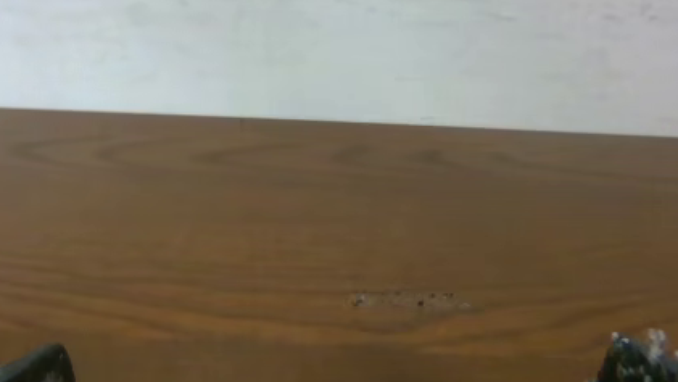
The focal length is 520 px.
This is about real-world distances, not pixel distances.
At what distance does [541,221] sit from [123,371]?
0.34 m

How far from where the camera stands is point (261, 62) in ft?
1.91

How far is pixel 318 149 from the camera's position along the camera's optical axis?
21.82 inches

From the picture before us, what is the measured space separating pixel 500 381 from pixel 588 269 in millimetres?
143

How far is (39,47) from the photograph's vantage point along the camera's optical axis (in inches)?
22.73

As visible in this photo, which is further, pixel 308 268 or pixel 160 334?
pixel 308 268

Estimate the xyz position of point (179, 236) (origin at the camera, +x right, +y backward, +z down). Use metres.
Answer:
(-0.126, -0.409, 0.036)

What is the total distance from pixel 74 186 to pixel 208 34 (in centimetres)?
21.7

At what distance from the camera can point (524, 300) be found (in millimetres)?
362

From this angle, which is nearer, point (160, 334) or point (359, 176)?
point (160, 334)

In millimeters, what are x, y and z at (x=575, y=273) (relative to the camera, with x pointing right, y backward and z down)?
(175, -390, 61)

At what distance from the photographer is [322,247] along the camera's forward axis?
1.326 ft

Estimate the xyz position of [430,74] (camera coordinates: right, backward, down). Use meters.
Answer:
(0.102, -0.589, -0.129)

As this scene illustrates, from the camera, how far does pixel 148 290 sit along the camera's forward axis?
35.3 cm

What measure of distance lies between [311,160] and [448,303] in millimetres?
230

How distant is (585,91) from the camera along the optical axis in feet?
1.95

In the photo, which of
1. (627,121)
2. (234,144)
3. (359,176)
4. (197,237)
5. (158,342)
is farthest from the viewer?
(627,121)

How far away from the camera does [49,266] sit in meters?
0.37

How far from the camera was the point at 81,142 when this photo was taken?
54.3 centimetres

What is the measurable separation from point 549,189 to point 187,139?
372mm

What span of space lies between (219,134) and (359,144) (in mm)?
154

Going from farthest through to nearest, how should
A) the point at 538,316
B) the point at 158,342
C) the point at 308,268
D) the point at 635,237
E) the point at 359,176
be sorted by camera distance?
1. the point at 359,176
2. the point at 635,237
3. the point at 308,268
4. the point at 538,316
5. the point at 158,342

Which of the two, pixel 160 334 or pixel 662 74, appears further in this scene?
pixel 662 74
